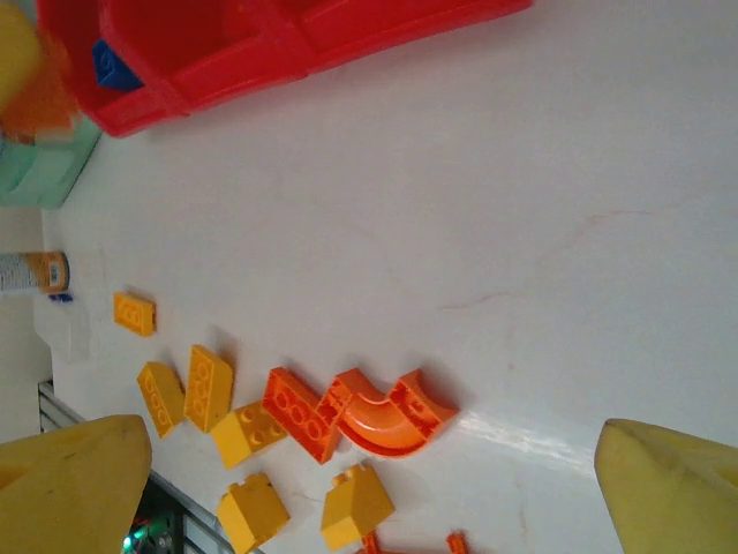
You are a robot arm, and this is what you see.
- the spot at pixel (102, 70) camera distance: 36.7 cm.
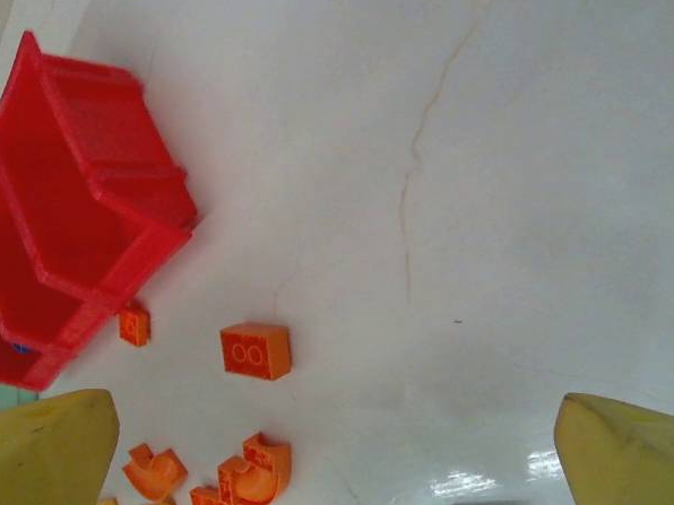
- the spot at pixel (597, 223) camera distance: 19.5 cm.
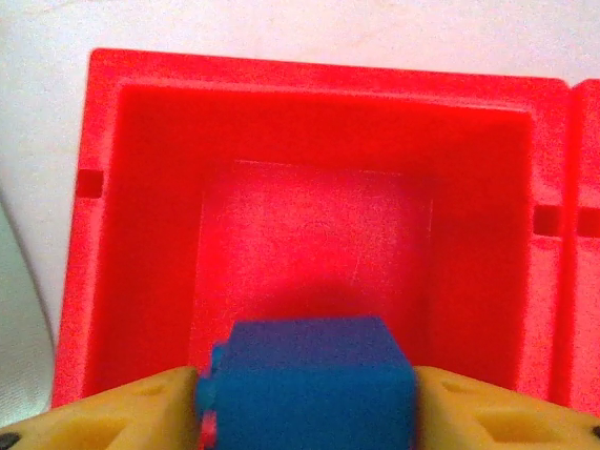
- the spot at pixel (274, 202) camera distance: 17.5 cm.
